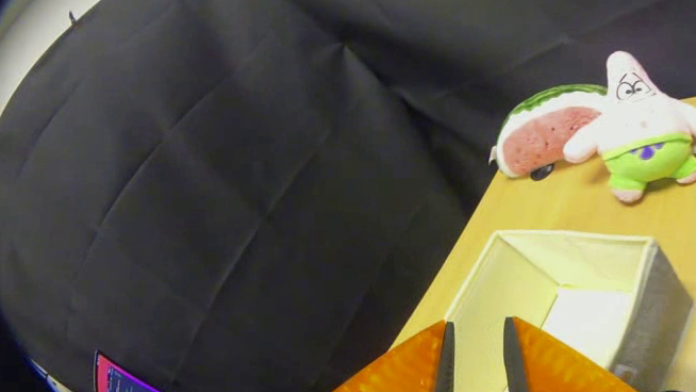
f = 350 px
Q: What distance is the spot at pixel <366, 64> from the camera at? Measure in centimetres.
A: 105.7 cm
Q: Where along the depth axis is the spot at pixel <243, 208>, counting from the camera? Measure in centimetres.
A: 93.7 cm
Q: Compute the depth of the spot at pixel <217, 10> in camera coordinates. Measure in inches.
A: 38.7 in
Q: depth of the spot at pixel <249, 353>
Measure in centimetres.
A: 87.2 cm
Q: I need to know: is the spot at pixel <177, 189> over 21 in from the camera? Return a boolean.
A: true
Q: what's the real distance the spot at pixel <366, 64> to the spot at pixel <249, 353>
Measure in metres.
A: 1.045 m
